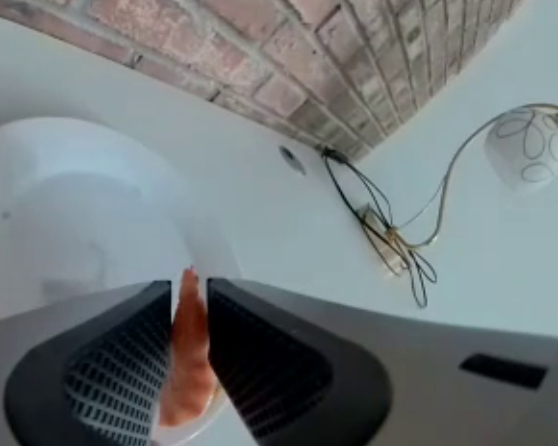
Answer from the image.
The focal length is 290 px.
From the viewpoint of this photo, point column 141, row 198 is 14.9 cm away.
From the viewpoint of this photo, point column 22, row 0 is 10.3 cm away.
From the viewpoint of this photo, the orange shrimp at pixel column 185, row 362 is 11.2 cm away.
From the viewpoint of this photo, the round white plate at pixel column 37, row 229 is 9.4 cm away.
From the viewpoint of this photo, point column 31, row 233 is 9.1 cm away.
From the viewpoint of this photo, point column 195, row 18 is 20.3 cm away.
